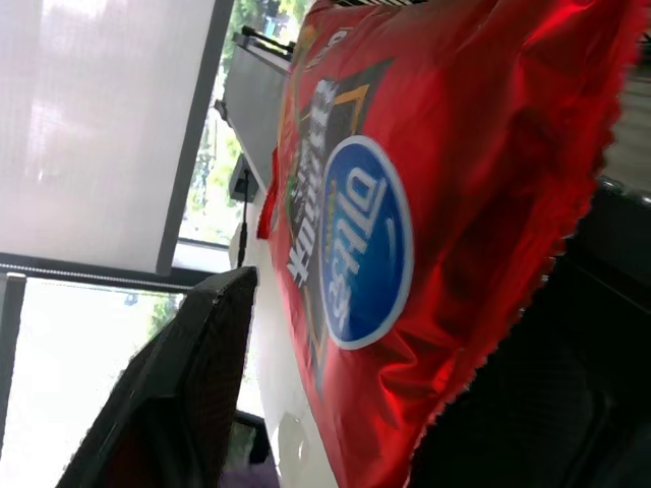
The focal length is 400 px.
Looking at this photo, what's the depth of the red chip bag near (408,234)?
69 millimeters
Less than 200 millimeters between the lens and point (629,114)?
yes
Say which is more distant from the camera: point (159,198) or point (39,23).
point (159,198)
